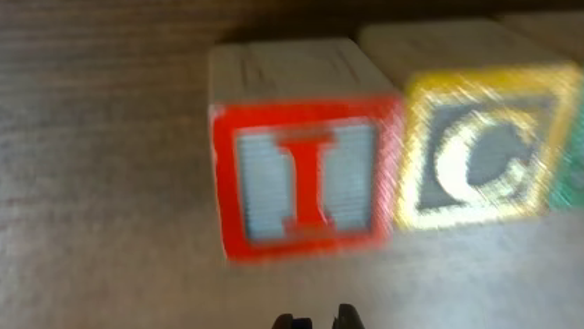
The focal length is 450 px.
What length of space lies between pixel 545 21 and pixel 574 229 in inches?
2.82

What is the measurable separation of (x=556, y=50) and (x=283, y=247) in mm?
58

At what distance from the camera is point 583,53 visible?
74 mm

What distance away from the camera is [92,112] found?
0.095 m

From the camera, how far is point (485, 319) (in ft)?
0.489

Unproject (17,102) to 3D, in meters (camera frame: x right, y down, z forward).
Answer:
(-0.055, -0.012, 0.092)

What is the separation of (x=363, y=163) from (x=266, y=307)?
0.075 m

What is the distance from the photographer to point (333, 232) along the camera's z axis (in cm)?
7.9

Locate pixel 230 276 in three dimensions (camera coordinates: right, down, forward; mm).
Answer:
(-17, 31, 123)

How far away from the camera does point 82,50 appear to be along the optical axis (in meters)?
0.088

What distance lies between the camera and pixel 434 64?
0.072m

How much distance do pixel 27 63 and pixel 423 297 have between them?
0.121 meters

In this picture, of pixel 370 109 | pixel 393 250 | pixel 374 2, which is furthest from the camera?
pixel 393 250

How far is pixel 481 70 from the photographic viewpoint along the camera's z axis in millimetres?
69

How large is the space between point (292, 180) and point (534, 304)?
0.398 feet

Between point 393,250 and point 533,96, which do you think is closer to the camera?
point 533,96

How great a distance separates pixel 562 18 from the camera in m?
0.093

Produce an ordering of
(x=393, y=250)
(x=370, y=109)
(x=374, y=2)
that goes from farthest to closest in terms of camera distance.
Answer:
(x=393, y=250) > (x=374, y=2) > (x=370, y=109)

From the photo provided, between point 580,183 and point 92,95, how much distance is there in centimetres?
9.6

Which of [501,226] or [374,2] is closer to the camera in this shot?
[374,2]

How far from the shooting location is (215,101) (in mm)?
66

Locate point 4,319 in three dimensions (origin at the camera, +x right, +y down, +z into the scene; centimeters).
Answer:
(-7.6, 4.1, 12.0)

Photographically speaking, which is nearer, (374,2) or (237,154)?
(237,154)
